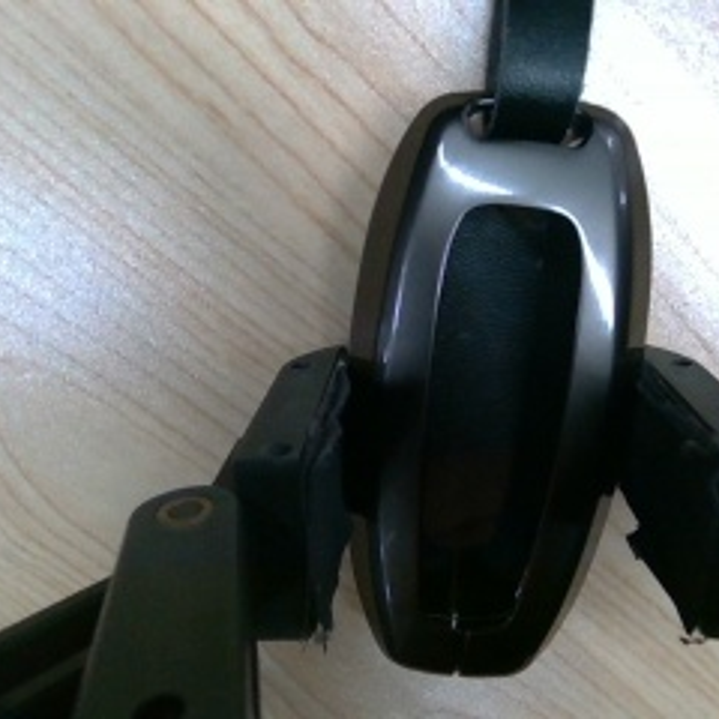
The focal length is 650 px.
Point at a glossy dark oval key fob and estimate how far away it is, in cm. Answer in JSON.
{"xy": [498, 372], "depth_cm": 7.9}
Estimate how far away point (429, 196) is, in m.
0.07
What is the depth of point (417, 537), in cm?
8.3
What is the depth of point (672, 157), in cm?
9.9
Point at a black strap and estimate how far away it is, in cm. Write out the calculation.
Location: (540, 49)
Edge pixels: (491, 65), (583, 74)
Span in pixels = sqrt((583 - 491)^2 + (74 - 65)^2) = 92 px
Real span: about 1.1 cm
Depth = focal length * real span / span in pixels = 650 * 1.1 / 92 = 7.8 cm
